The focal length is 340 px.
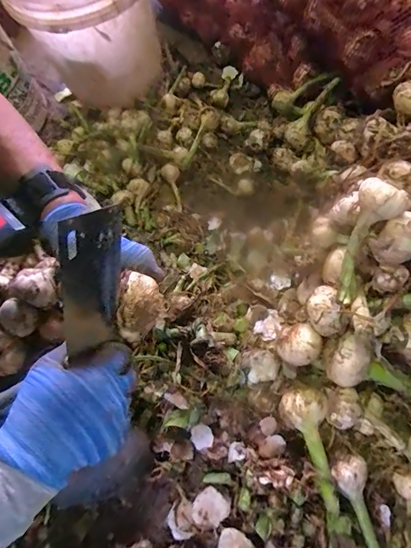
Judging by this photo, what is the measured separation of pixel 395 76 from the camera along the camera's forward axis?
41.1cm

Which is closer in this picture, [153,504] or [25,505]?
[25,505]

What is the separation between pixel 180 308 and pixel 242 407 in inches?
6.39

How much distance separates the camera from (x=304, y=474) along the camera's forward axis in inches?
16.58

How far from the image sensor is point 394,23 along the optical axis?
0.396 metres

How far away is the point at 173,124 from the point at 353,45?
35.2 cm

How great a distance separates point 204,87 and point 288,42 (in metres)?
0.206

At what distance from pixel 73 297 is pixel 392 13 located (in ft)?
1.666

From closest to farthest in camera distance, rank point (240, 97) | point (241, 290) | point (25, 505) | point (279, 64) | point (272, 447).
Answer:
point (25, 505) < point (272, 447) < point (241, 290) < point (279, 64) < point (240, 97)

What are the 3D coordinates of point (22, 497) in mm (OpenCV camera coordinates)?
(-126, 155, 264)

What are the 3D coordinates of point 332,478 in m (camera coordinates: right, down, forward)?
(0.149, 0.236, 0.401)

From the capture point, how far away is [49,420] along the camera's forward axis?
0.279 metres

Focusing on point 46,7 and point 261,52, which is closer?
point 46,7

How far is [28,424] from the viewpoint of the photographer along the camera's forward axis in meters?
0.275

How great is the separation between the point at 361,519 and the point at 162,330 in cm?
32.8

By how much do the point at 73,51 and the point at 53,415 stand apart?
1.983ft

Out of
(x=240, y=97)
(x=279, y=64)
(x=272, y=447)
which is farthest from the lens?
(x=240, y=97)

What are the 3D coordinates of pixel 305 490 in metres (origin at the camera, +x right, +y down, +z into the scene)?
(0.123, 0.258, 0.419)

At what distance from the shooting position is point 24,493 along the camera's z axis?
0.868ft

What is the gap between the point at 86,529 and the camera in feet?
1.553

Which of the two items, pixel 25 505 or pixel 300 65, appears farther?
pixel 300 65

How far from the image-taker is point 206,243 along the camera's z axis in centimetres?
57.7

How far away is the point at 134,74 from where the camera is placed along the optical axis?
66.7 centimetres
